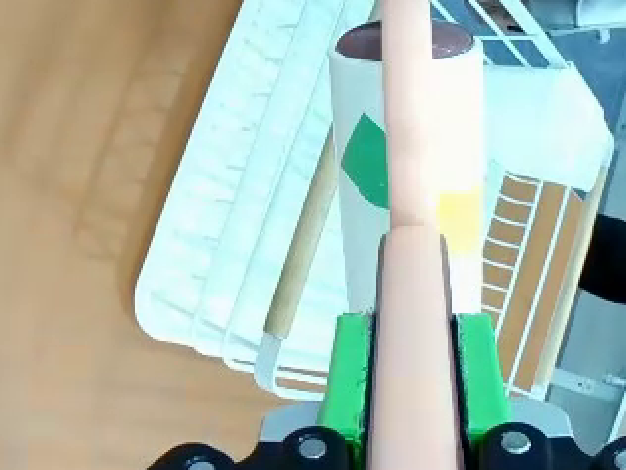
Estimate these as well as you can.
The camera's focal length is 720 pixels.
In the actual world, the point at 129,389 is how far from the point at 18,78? approximately 22.0 centimeters
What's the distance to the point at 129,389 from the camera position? approximately 47.9 centimeters
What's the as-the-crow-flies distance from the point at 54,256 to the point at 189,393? approximately 15.9 centimeters
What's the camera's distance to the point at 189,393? approximately 52.1 centimeters
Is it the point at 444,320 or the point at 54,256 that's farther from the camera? the point at 54,256
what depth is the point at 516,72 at approximately 61.4 centimeters
